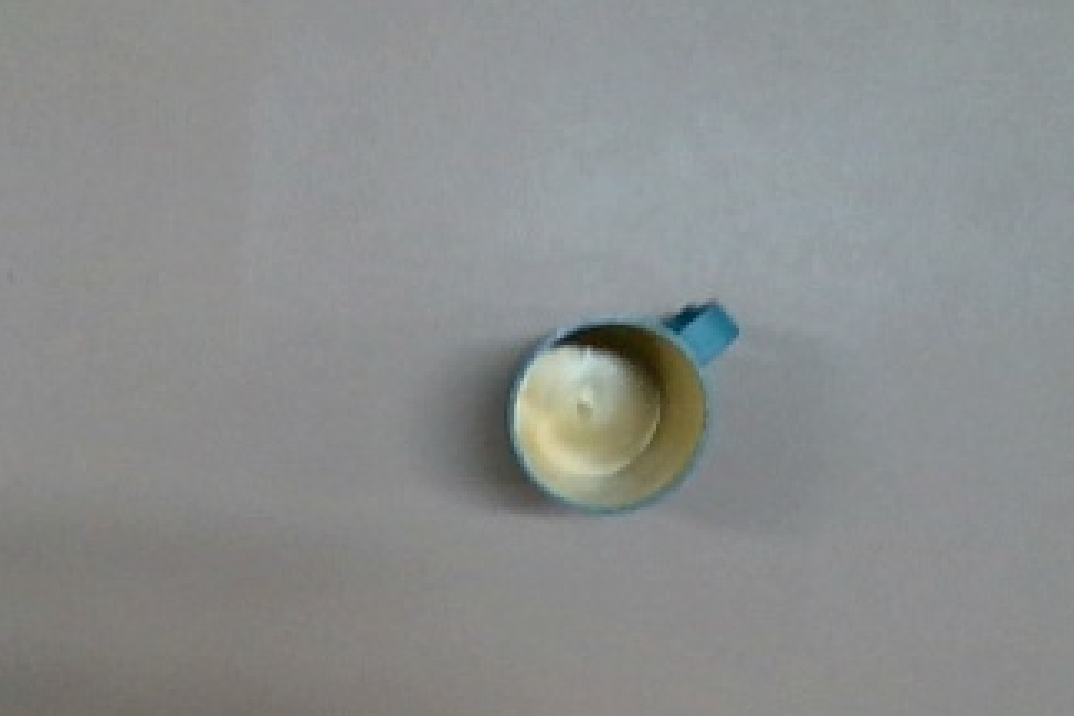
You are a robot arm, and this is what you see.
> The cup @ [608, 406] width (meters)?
0.094 m
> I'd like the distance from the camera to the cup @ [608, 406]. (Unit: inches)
24.3 in
